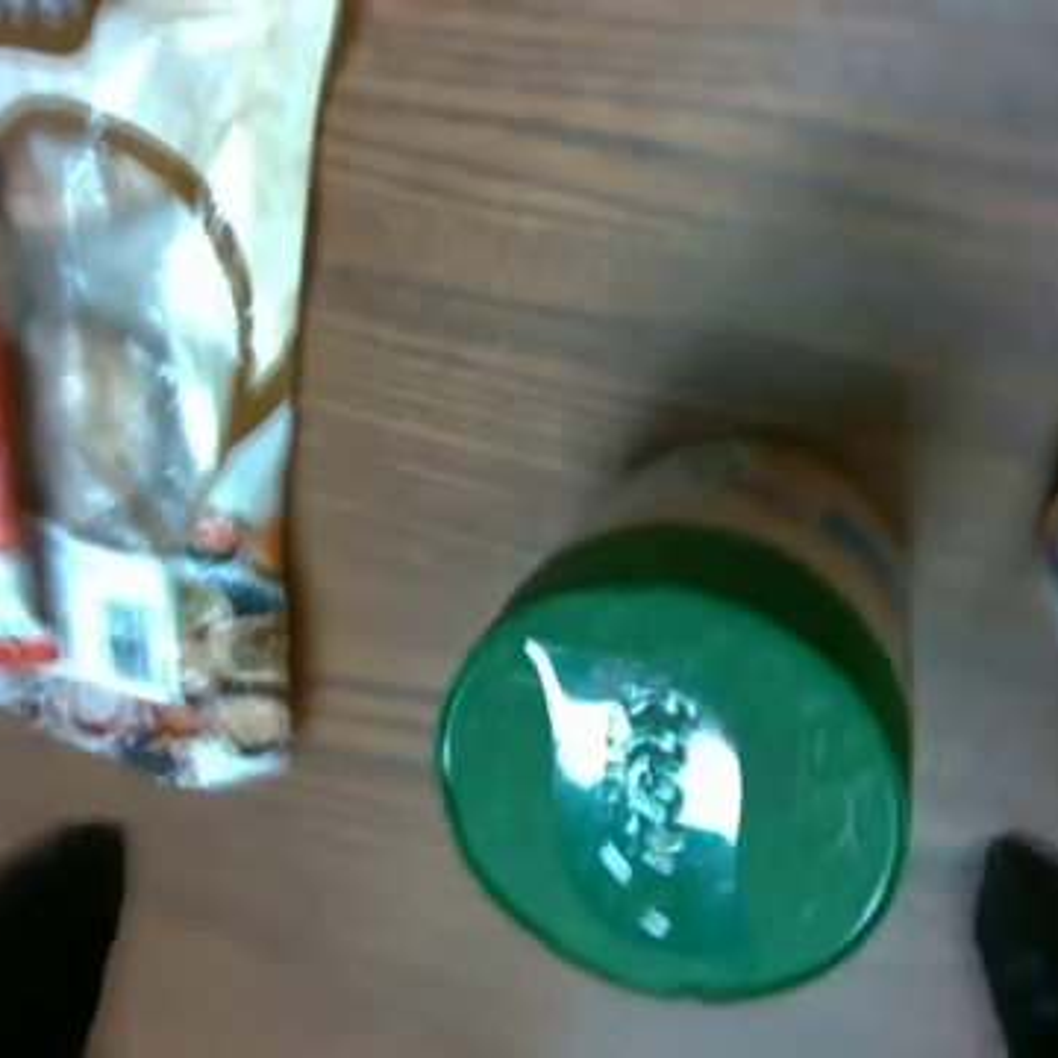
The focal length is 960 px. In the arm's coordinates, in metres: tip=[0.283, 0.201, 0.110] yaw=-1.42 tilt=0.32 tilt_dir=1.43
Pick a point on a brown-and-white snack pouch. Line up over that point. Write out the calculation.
Brown-and-white snack pouch: at (145, 92)
Going straight down, the gripper lands at: (627, 719)
Gap right in the picture ≈ -0.116 m
Gap up in the picture ≈ 0.082 m
Picture right, in the arm's axes = (cos(yaw), sin(yaw)) = (cos(-1.42), sin(-1.42)) = (0.150, -0.989)
Picture up, in the arm's axes = (-sin(yaw), cos(yaw)) = (0.989, 0.150)
Move = gap right × picture right + gap up × picture up = -0.116 × (0.150, -0.989) + 0.082 × (0.989, 0.150) = (0.064, 0.127) m
Goal = tip + move = (0.283, 0.201) + (0.064, 0.127) = (0.347, 0.328) m
Distance to move = √(0.064² + 0.127²) = 0.142 m
Lined up to begin with (within 0.02 m)? 0.142 ≥ 0.02, so no
